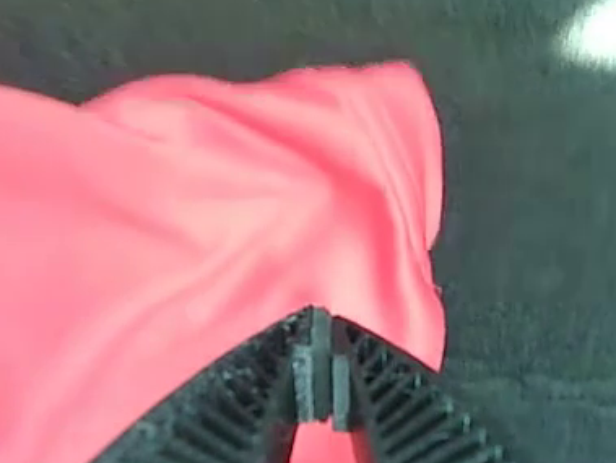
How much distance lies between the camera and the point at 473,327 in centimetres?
22.6

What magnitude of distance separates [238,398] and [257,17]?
0.130 metres

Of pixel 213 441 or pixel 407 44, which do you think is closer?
pixel 213 441

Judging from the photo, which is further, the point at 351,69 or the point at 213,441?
the point at 351,69

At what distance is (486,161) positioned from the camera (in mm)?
214

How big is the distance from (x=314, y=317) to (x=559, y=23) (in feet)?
0.414

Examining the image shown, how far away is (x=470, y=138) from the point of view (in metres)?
0.213

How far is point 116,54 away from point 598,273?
0.156 meters

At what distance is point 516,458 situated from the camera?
94 mm

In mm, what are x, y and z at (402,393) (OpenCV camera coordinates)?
(14, 24, 108)

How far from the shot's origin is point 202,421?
10.3 centimetres

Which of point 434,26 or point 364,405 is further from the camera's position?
point 434,26

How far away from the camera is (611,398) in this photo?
228mm

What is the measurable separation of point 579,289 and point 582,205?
26 mm

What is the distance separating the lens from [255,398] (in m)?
0.108

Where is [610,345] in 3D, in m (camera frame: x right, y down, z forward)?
(0.093, 0.035, 0.225)

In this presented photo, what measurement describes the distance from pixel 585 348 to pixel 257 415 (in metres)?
0.152

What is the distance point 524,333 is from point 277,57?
0.112 m

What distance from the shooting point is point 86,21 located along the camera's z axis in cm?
21.0

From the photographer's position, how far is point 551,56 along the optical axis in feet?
0.677

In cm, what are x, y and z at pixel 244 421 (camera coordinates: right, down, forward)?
(-0.9, 2.6, 10.3)
